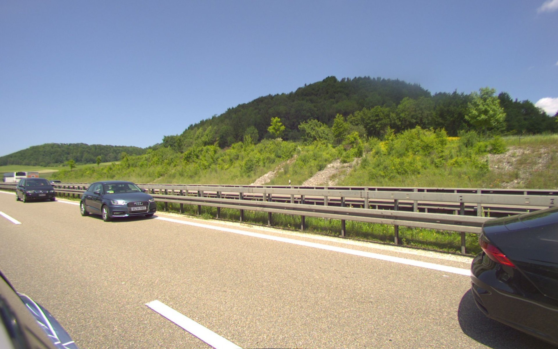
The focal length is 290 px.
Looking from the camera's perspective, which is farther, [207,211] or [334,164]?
[334,164]

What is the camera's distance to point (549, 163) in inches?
933

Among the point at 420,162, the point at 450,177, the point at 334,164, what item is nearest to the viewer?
the point at 450,177

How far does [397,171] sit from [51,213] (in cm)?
2805

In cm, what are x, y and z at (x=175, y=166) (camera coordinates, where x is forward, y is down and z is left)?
(6854, -165, 2332)

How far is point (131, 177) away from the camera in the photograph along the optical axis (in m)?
71.4

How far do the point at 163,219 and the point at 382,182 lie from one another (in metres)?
23.9

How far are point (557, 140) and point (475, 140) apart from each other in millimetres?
6265

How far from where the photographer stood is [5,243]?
683 centimetres

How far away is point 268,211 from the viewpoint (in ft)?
28.7

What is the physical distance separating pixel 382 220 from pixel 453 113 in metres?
77.5

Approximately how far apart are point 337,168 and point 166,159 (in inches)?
1992

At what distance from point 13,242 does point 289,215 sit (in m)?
6.95

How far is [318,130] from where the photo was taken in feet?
215

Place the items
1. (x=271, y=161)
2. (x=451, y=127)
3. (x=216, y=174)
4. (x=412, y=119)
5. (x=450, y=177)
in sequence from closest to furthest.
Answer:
1. (x=450, y=177)
2. (x=271, y=161)
3. (x=216, y=174)
4. (x=451, y=127)
5. (x=412, y=119)

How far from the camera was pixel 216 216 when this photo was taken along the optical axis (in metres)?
11.2

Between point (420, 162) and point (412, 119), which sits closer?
point (420, 162)

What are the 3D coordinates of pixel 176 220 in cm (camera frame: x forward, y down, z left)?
(1056, 165, 358)

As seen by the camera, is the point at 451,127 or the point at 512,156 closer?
the point at 512,156

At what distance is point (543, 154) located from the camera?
2547cm

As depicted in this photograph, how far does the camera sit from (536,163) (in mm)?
24586

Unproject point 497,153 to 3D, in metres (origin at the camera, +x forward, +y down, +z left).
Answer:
(28.29, -1.95, -21.72)

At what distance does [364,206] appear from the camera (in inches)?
311
